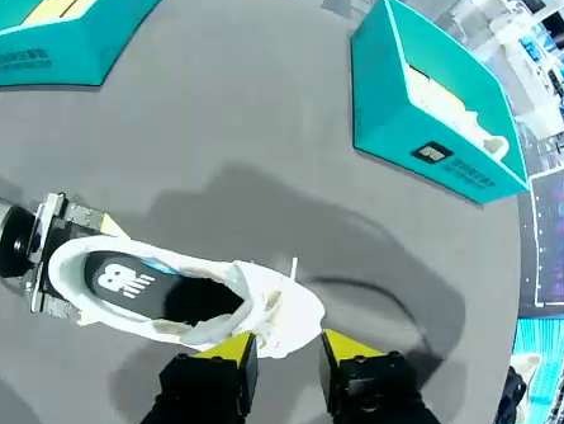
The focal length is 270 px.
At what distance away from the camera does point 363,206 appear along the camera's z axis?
15.37 inches

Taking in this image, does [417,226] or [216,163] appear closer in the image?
[216,163]

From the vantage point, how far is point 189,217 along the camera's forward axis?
31.4 centimetres

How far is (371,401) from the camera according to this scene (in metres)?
0.07

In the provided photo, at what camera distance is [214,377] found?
75 millimetres

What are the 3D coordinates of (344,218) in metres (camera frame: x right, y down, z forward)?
(0.088, 0.009, 0.376)

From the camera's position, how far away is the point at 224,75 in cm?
37.1

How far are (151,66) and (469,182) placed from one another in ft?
1.91

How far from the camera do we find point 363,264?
1.213 ft

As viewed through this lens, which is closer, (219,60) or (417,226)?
(219,60)

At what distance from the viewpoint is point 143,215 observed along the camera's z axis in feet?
0.97

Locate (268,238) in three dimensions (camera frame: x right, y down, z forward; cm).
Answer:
(-1.8, 3.2, 33.7)

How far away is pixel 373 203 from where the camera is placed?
39.7 centimetres

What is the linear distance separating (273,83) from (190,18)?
8.51 inches

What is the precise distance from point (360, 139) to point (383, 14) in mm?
243

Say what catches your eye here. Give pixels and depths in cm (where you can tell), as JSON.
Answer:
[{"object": "tongue", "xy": [279, 314]}, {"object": "dark insole", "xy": [124, 279], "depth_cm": 23.8}, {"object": "shoe", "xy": [156, 293], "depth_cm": 24.8}]

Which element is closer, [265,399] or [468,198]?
[265,399]

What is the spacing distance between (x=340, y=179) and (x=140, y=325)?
1.054 ft
